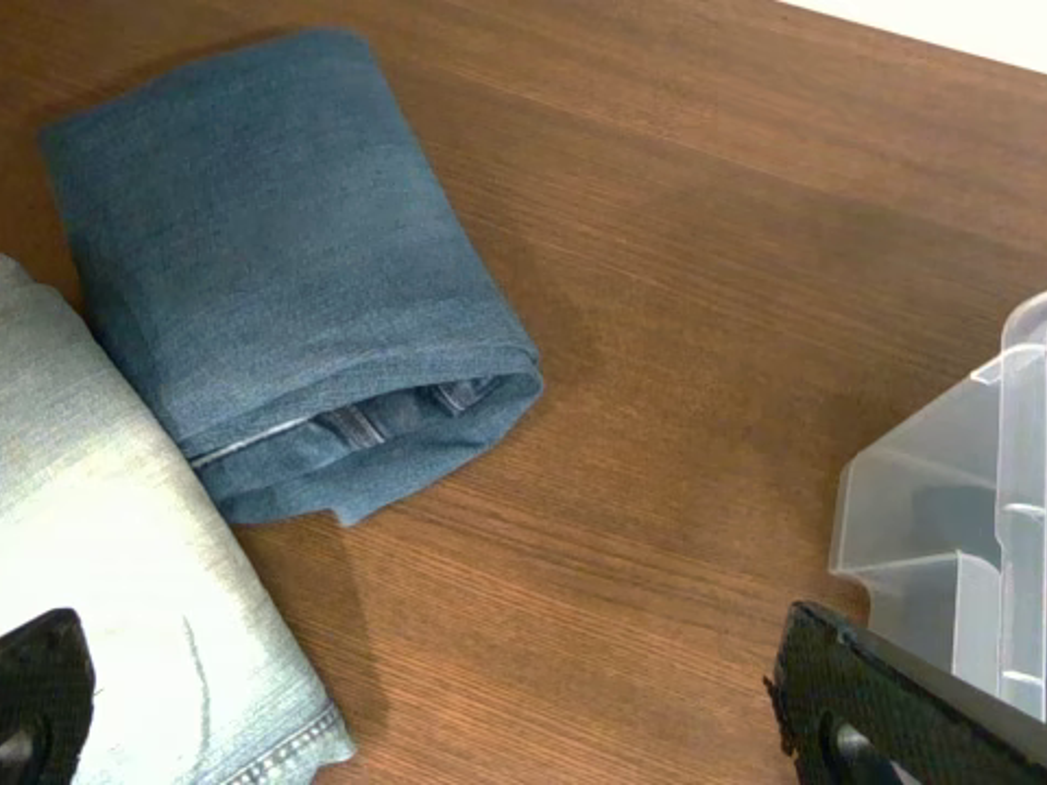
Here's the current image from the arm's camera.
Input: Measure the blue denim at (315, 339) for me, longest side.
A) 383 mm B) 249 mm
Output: B
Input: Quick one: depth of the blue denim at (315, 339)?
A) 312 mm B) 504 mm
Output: A
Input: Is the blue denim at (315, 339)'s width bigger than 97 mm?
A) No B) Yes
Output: B
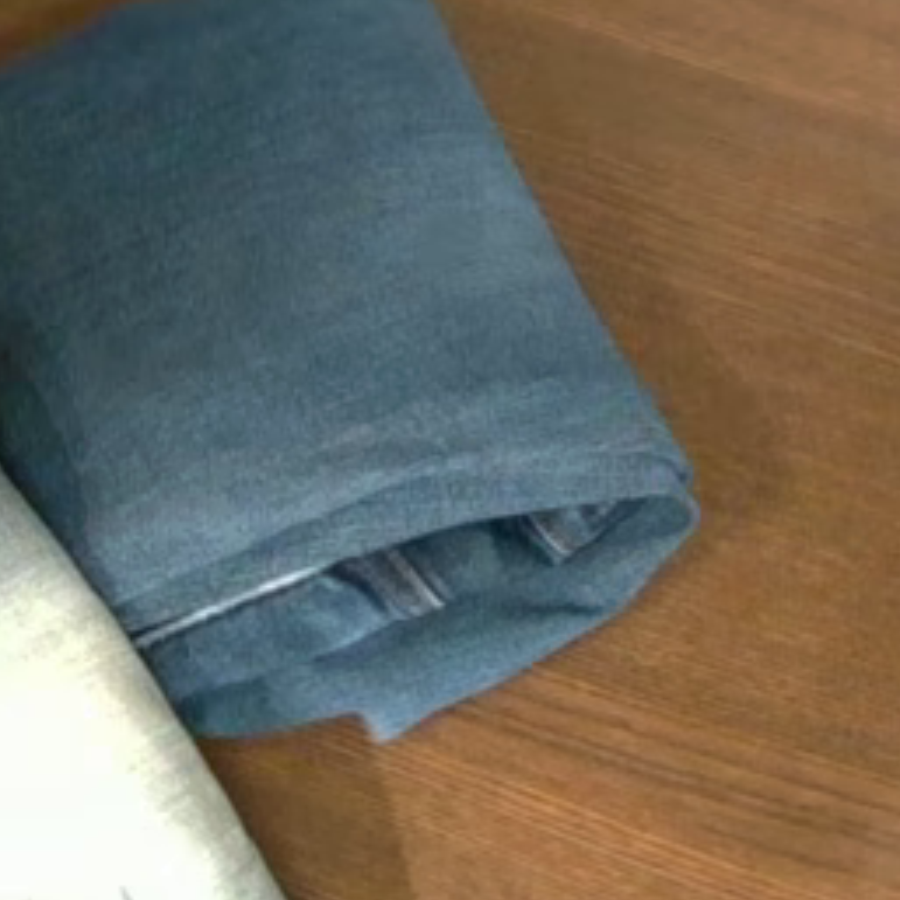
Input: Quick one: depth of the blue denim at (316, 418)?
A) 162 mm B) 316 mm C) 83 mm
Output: B
